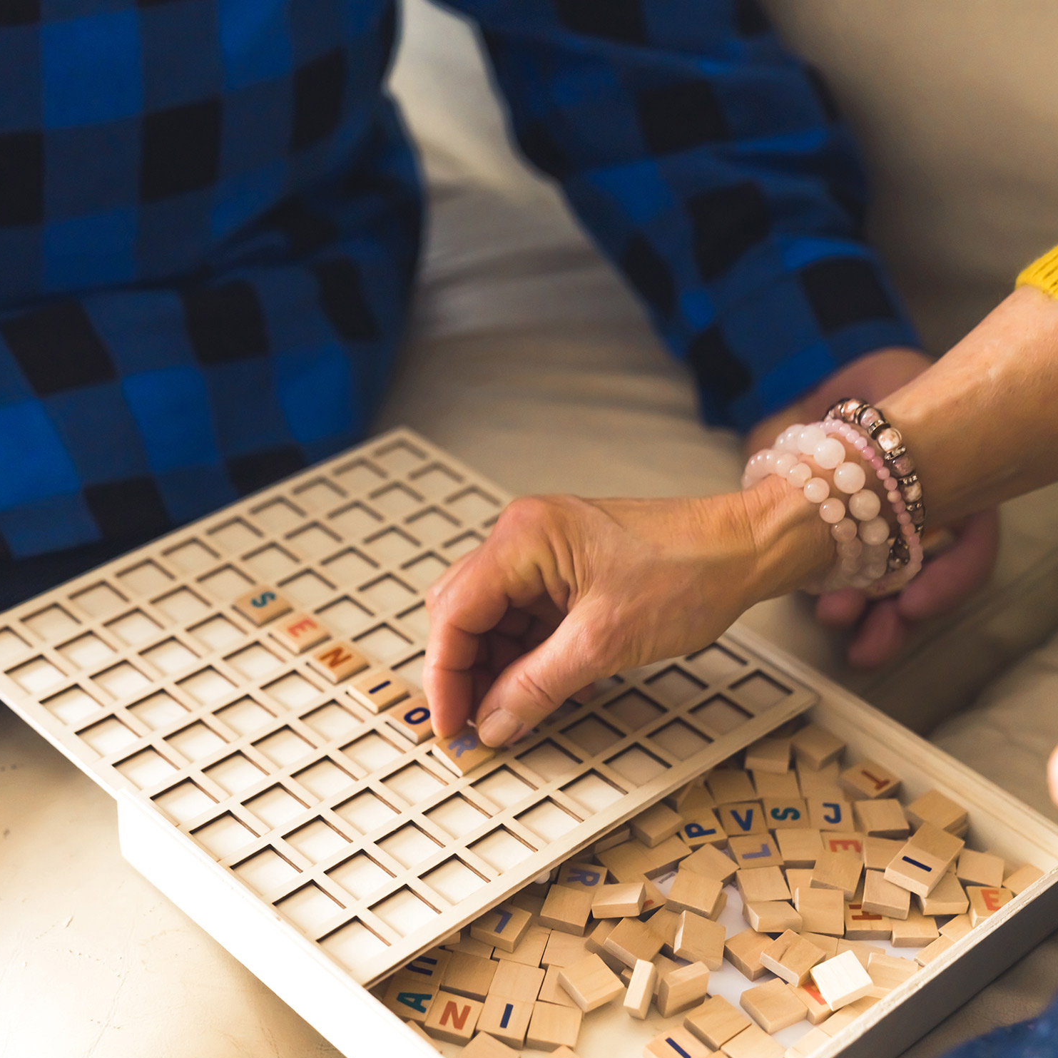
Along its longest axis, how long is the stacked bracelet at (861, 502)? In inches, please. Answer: Maybe 2.7 inches.
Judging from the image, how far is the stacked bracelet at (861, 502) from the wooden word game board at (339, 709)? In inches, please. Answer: They're about 8.1 inches apart.
